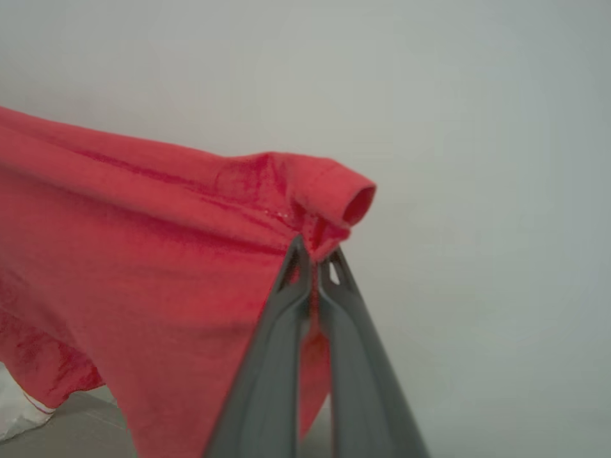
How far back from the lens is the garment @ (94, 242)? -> 7.9 inches
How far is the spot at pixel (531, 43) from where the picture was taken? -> 8.6 inches
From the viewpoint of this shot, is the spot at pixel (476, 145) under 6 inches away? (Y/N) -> N
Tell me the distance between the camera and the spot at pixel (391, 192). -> 9.0 inches
